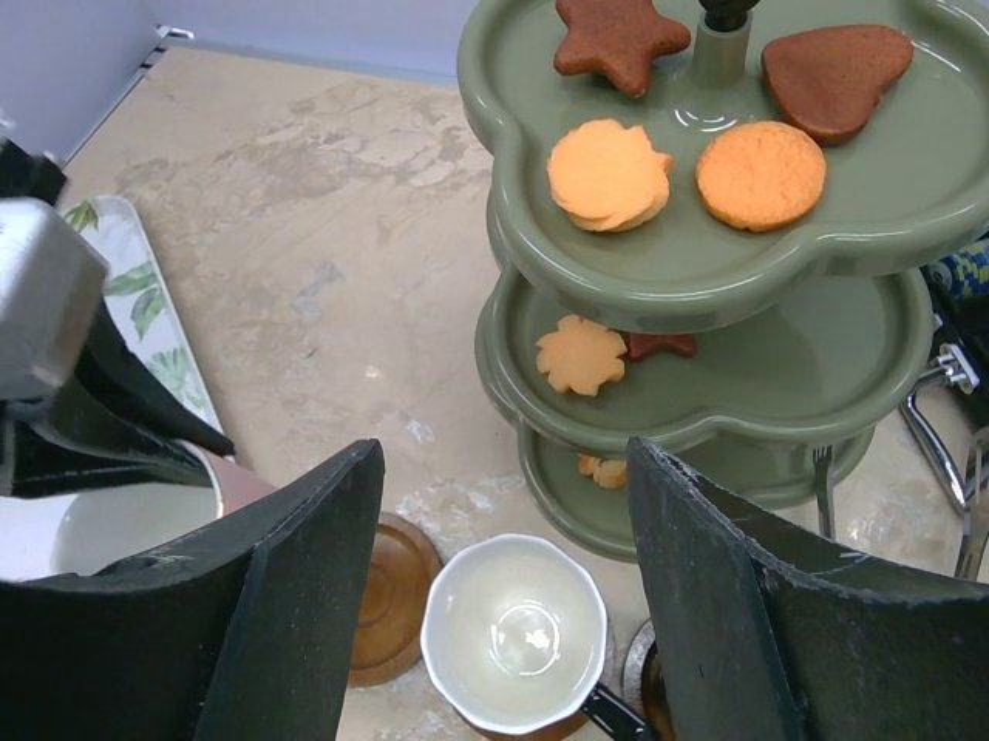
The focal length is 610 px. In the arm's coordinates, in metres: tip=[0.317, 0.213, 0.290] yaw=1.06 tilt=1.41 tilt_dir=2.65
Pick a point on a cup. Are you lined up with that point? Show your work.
Cup: at (513, 636)
Spot straight below the gripper: (547, 586)
Gap right in the image ~ -0.017 m
Gap up in the image ~ -0.020 m
Image right, in the arm's axes = (cos(yaw), sin(yaw)) = (cos(1.06), sin(1.06)) = (0.489, 0.872)
Image up, in the arm's axes = (-sin(yaw), cos(yaw)) = (-0.872, 0.489)
Move = gap right * image right + gap up * image up = -0.017 * (0.489, 0.872) + (-0.020) * (-0.872, 0.489) = (0.009, -0.025) m
Target = tip + move = (0.317, 0.213) + (0.009, -0.025) = (0.326, 0.188) m
Length of the move = sqrt(0.009**2 + (-0.025)**2) = 0.027 m
Lined up (within 0.02 m)? 0.027 >= 0.02, so no
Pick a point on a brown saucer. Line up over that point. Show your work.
Brown saucer: at (407, 564)
Spot straight below the gripper: (547, 586)
Gap right in the image ~ -0.098 m
Gap up in the image ~ 0.037 m
Image right, in the arm's axes = (cos(yaw), sin(yaw)) = (cos(1.06), sin(1.06)) = (0.489, 0.872)
Image up, in the arm's axes = (-sin(yaw), cos(yaw)) = (-0.872, 0.489)
Move = gap right * image right + gap up * image up = -0.098 * (0.489, 0.872) + 0.037 * (-0.872, 0.489) = (-0.080, -0.067) m
Target = tip + move = (0.317, 0.213) + (-0.080, -0.067) = (0.237, 0.146) m
Length of the move = sqrt((-0.080)**2 + (-0.067)**2) = 0.104 m
Lined up already (within 0.02 m)? 0.104 >= 0.02, so no
